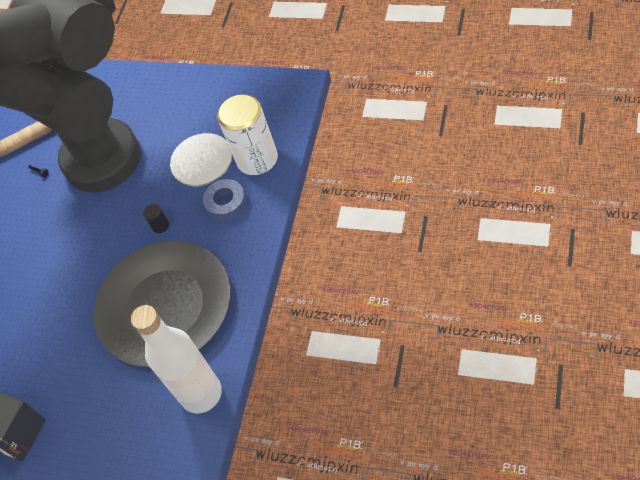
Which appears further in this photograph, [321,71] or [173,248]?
[321,71]

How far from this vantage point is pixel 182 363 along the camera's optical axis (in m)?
1.108

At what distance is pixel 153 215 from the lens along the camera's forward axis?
136.0 centimetres

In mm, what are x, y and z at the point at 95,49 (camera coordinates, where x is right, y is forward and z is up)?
(-315, 1281, 267)

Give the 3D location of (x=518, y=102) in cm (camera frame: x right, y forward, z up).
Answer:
(53.7, 246.8, 37.2)

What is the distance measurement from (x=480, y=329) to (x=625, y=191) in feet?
1.709

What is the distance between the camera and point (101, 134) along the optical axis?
4.588 feet

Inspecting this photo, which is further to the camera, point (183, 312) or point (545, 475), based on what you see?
point (545, 475)

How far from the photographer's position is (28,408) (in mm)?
1214

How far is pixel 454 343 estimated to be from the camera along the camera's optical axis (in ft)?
7.011

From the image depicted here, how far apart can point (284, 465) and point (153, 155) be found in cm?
88.9

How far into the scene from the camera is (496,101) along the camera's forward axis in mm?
2483

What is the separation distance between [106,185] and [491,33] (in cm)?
152.3

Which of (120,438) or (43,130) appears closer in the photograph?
(120,438)

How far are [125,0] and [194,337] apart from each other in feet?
6.458

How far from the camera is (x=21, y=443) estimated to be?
3.997 feet

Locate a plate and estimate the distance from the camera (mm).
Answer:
(167,287), 1332 mm

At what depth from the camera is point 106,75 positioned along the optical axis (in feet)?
5.202
